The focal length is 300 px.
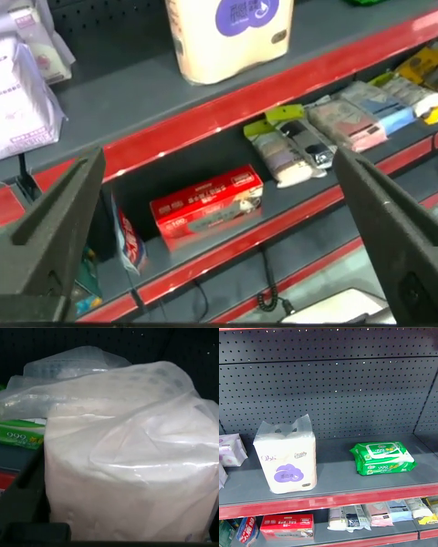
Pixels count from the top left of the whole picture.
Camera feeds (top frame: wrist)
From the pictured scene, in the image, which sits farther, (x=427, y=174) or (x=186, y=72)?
(x=427, y=174)

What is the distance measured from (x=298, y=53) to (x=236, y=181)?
0.29m

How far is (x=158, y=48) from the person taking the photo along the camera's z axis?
449 mm

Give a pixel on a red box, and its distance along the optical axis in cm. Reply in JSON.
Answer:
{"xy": [206, 205], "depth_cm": 59.5}

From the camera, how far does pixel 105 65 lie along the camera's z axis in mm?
435

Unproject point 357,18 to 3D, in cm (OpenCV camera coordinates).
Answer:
(21.2, -22.4, 47.6)

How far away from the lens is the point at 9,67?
0.27m

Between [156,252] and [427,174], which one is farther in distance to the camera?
[427,174]

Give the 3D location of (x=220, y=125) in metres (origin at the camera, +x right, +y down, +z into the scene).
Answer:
(0.000, -0.049, 0.380)

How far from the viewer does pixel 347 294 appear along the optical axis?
84.0cm

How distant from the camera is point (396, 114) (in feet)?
2.64

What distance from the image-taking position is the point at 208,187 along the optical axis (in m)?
0.62

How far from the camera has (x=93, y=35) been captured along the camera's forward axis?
498 mm

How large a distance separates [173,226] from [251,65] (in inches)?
13.58

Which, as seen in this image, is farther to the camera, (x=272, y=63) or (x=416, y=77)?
(x=416, y=77)

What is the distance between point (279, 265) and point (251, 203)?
0.42m

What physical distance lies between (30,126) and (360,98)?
821mm

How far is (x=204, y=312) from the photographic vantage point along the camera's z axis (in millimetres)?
908
